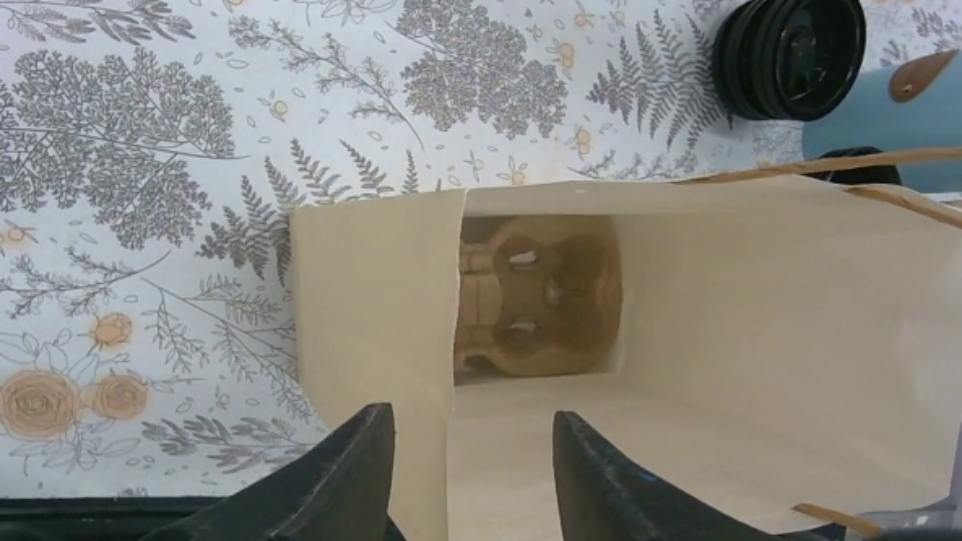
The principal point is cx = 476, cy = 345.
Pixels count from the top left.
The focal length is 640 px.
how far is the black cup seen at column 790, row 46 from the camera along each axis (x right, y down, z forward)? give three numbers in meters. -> (0.222, -0.212, 0.446)
